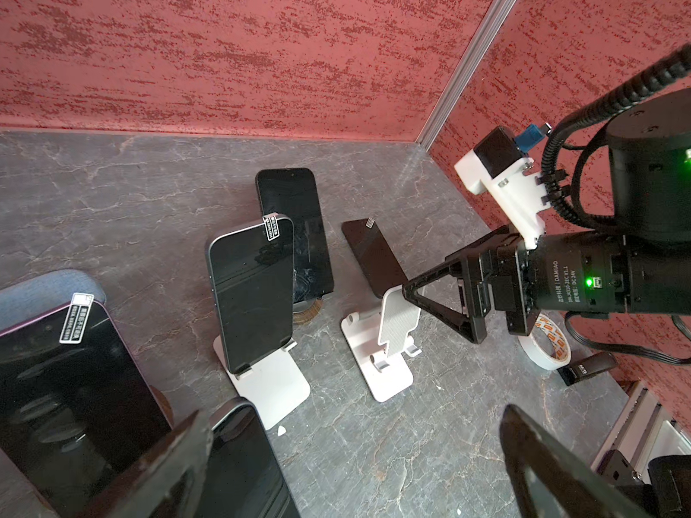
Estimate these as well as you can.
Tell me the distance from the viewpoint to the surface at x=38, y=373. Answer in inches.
~7.2in
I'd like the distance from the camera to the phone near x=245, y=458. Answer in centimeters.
~16.8cm
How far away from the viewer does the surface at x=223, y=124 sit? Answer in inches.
~22.2in
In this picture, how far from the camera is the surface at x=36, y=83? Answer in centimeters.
~40.7cm
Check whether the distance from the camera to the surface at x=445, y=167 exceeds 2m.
no
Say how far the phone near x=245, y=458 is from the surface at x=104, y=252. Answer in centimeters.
~31.7cm
